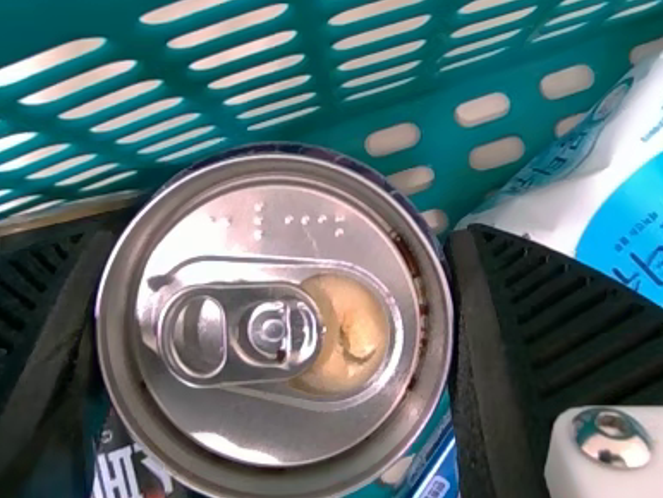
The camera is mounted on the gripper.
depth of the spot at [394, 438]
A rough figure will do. 11 cm
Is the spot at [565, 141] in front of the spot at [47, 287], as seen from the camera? no
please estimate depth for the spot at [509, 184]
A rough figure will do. 24 cm
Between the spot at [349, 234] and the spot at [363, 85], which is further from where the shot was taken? the spot at [363, 85]
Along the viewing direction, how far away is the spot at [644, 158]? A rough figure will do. 21 cm
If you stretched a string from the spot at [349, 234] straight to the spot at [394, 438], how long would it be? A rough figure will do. 3 cm
